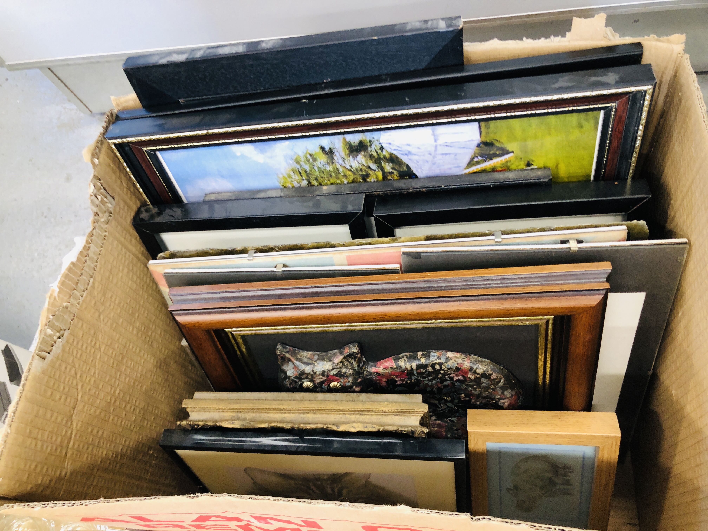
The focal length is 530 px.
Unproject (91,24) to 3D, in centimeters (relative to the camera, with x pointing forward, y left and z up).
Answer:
(111, 55, 51)

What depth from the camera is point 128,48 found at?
1.16 meters

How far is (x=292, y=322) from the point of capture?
2.26ft

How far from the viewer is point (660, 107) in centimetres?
70

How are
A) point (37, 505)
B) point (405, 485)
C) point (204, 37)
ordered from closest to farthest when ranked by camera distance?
point (37, 505), point (405, 485), point (204, 37)

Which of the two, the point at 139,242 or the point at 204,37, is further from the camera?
the point at 204,37

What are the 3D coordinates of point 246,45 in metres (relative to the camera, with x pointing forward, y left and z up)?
(0.67, 0.14, 0.28)

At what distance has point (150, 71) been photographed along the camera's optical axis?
688 millimetres

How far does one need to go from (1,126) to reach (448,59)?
4.70 ft

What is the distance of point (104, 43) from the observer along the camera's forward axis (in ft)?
3.79

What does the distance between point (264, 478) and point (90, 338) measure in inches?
12.7

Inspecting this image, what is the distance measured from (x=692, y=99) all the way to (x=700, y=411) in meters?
0.36

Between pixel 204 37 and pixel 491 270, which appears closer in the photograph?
pixel 491 270

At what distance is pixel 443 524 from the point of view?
19.8 inches

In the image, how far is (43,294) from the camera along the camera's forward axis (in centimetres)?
129

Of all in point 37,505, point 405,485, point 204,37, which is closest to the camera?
point 37,505

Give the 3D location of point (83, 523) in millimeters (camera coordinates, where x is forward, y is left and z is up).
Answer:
(613, 314, -299)

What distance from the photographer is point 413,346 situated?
0.72 meters

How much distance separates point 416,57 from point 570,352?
1.36ft

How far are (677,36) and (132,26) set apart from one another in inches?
38.9

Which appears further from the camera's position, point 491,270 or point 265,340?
point 265,340

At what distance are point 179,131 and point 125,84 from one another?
74 cm

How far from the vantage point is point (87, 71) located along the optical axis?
1.29m
